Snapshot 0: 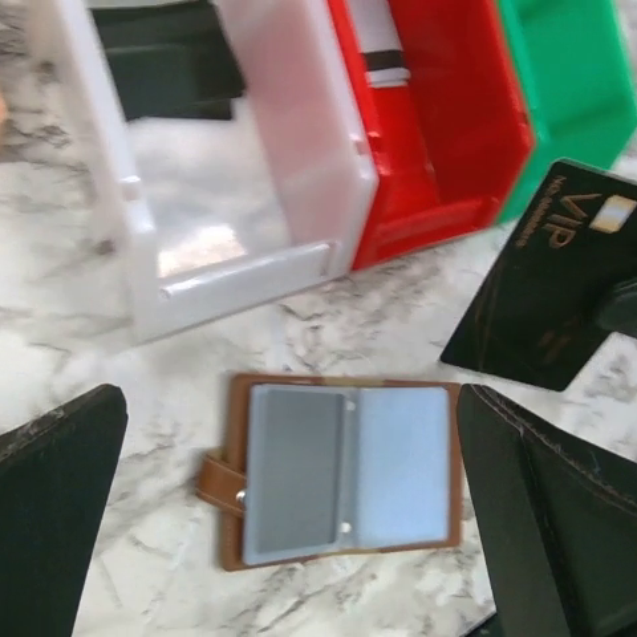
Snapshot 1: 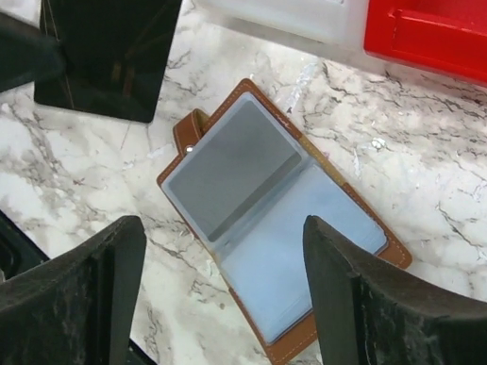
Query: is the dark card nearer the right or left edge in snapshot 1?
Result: Left.
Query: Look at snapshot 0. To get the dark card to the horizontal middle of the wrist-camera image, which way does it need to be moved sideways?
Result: Left.
